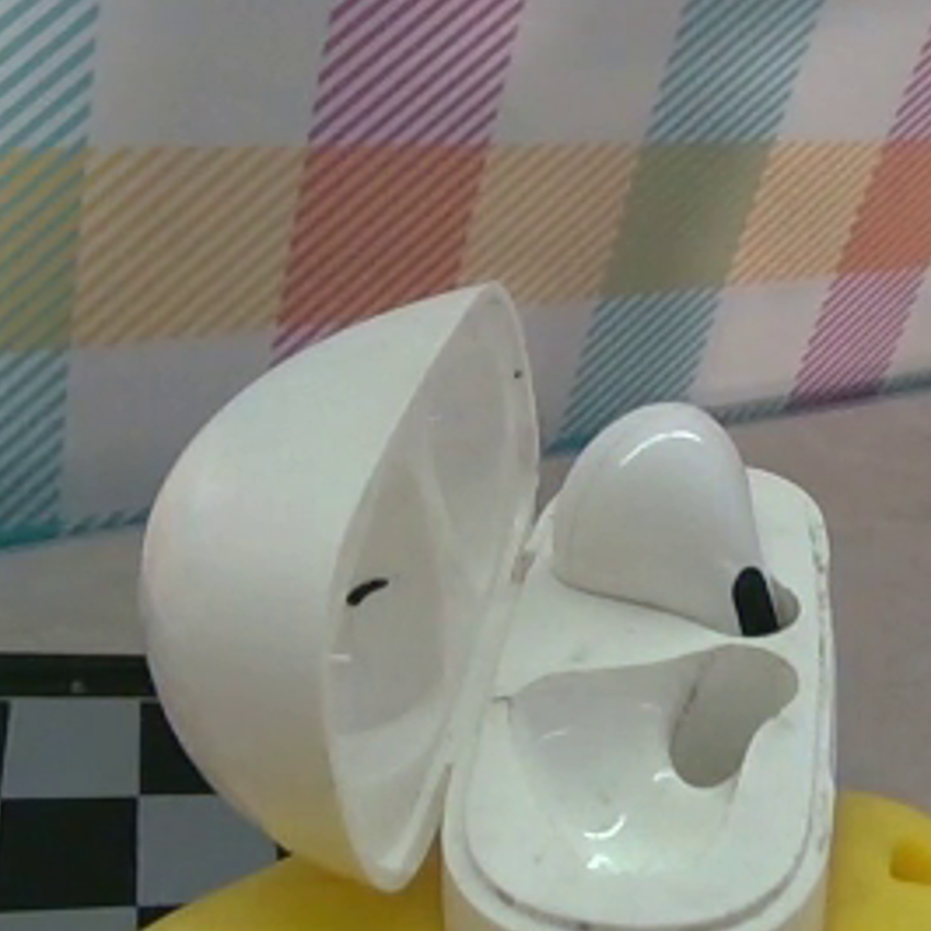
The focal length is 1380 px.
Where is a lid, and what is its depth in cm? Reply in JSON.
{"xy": [341, 526], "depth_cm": 6.6}
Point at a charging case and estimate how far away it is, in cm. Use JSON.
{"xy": [386, 684], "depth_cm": 6.9}
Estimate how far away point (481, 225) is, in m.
0.633
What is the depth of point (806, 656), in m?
0.080
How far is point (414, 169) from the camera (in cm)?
59.5
